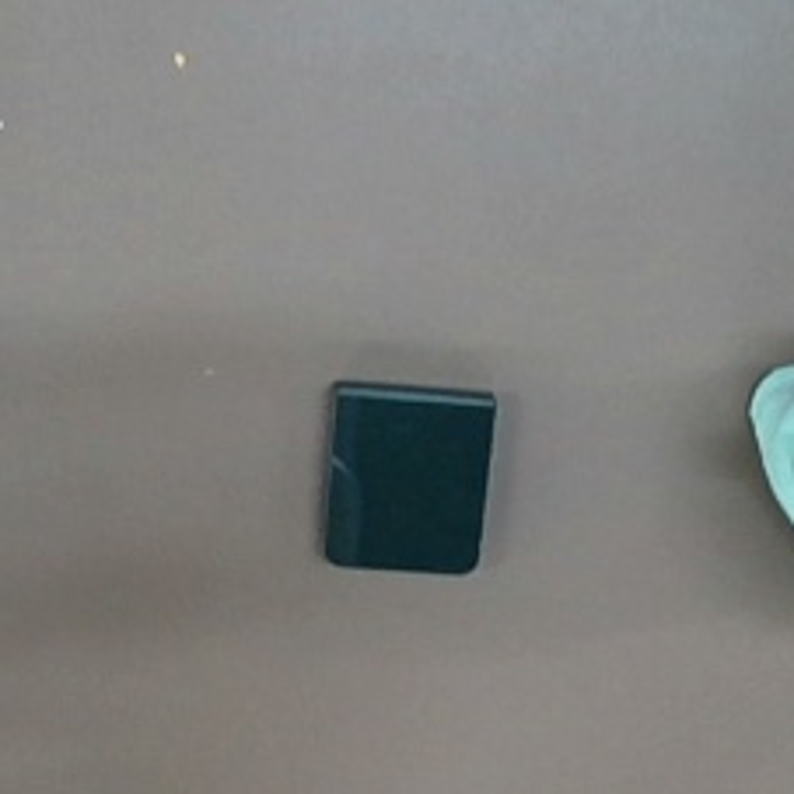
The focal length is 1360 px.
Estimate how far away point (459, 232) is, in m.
0.587
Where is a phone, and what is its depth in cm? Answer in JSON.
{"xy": [410, 477], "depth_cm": 60.5}
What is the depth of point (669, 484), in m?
0.617
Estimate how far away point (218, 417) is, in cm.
61.1
